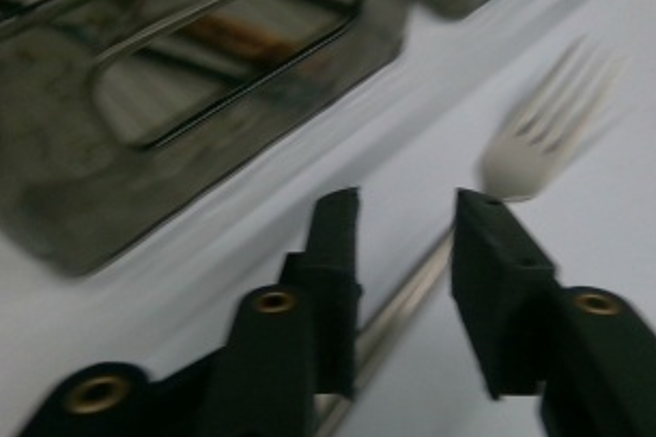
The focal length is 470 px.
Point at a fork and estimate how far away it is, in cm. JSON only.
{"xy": [532, 149], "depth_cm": 16.9}
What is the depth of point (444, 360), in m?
0.130
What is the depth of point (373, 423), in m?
0.121
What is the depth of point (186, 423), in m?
0.063
